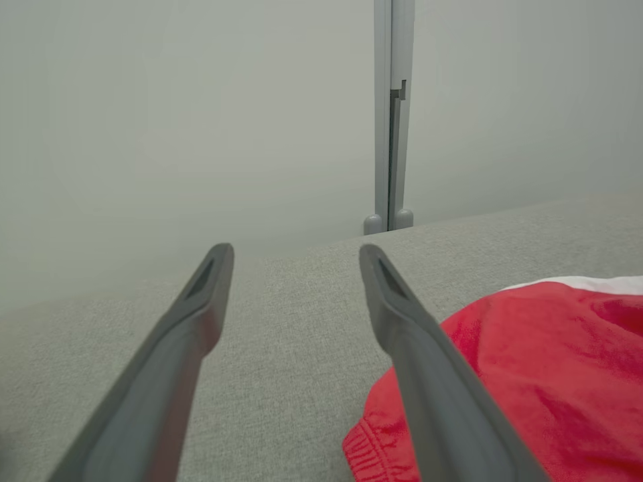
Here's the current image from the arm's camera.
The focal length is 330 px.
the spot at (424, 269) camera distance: 13 in
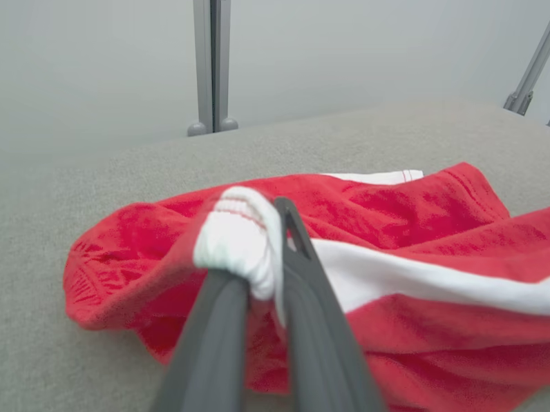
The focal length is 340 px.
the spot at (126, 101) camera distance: 23 in
